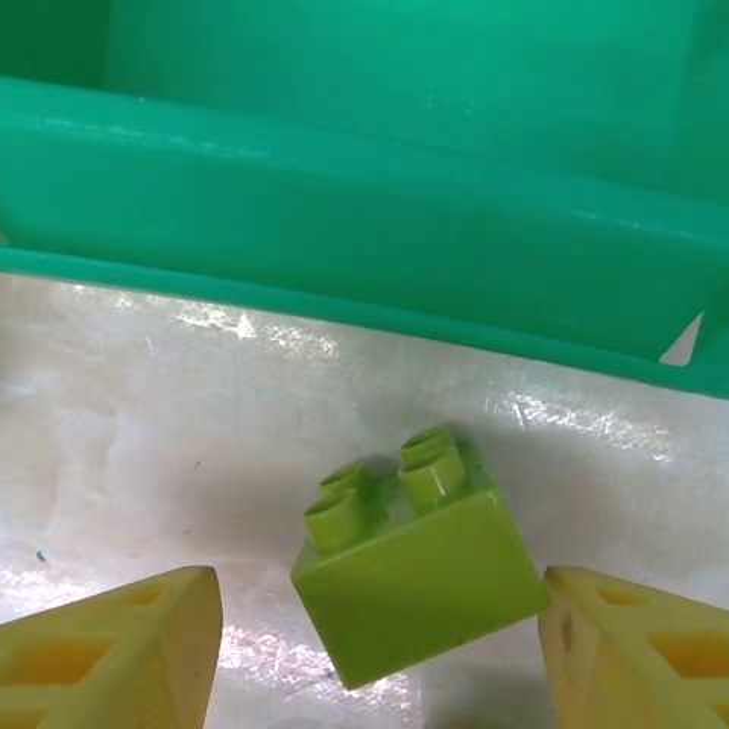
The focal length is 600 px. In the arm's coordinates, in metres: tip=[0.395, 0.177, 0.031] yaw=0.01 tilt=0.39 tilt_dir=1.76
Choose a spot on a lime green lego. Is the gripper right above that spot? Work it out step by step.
Lime green lego: at (415, 565)
Going straight down, the gripper lands at: (380, 596)
Error right in the picture: about 0.006 m
Error up in the picture: about 0.009 m
Picture right, in the arm's axes = (cos(yaw), sin(yaw)) = (cos(0.01), sin(0.01)) = (1.000, 0.010)
Picture up, in the arm's axes = (-sin(yaw), cos(yaw)) = (-0.010, 1.000)
Move = error right * picture right + error up * picture up = 0.006 * (1.000, 0.010) + 0.009 * (-0.010, 1.000) = (0.006, 0.009) m
New position = tip + move = (0.395, 0.177) + (0.006, 0.009) = (0.401, 0.186) m
Length of the move = sqrt(0.006^2 + 0.009^2) = 0.011 m
Lined up (within 0.02 m)? 0.011 < 0.02, so yes
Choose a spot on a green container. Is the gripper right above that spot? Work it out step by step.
Green container: at (553, 181)
Going straight down, the gripper lands at: (380, 596)
Error right in the picture: about 0.021 m
Error up in the picture: about 0.057 m
Picture right, in the arm's axes = (cos(yaw), sin(yaw)) = (cos(0.01), sin(0.01)) = (1.000, 0.010)
Picture up, in the arm's axes = (-sin(yaw), cos(yaw)) = (-0.010, 1.000)
Move = error right * picture right + error up * picture up = 0.021 * (1.000, 0.010) + 0.057 * (-0.010, 1.000) = (0.020, 0.057) m
New position = tip + move = (0.395, 0.177) + (0.020, 0.057) = (0.415, 0.234) m
Length of the move = sqrt(0.020^2 + 0.057^2) = 0.060 m
Lined up (within 0.02 m)? 0.060 >= 0.02, so no
